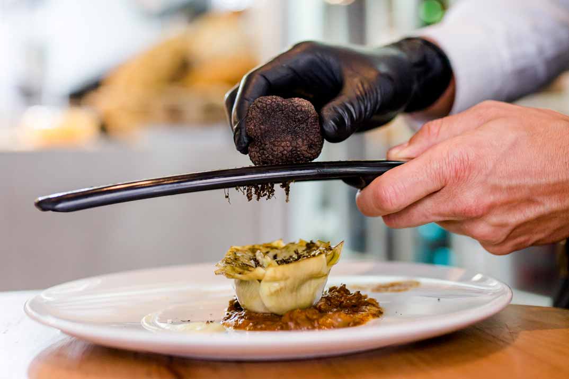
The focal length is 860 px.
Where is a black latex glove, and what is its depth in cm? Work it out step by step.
Pixel: (346, 84)
Opposite edges: (225, 99), (451, 72)
Apparent span = sqrt((451 - 225)^2 + (99 - 72)^2) = 228 px
True span: about 15.1 cm
Depth = focal length * true span / apparent span = 860 * 15.1 / 228 = 57.0 cm
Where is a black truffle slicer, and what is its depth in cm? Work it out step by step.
Pixel: (214, 180)
Opposite edges: (35, 202), (402, 163)
Apparent span = sqrt((402 - 35)^2 + (202 - 163)^2) = 369 px
True span: about 19.1 cm
Depth = focal length * true span / apparent span = 860 * 19.1 / 369 = 44.5 cm
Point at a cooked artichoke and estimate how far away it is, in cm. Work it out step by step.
Pixel: (279, 273)
Opposite edges: (216, 273), (337, 261)
Apparent span = sqrt((337 - 216)^2 + (273 - 261)^2) = 122 px
True span: about 6.9 cm
Depth = focal length * true span / apparent span = 860 * 6.9 / 122 = 48.6 cm
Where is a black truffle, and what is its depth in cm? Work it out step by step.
Pixel: (283, 131)
Opposite edges: (245, 123), (323, 140)
Apparent span = sqrt((323 - 245)^2 + (140 - 123)^2) = 80 px
True span: about 4.6 cm
Depth = focal length * true span / apparent span = 860 * 4.6 / 80 = 49.4 cm
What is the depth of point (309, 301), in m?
0.490
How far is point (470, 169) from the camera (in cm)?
50.6
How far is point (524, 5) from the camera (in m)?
0.768
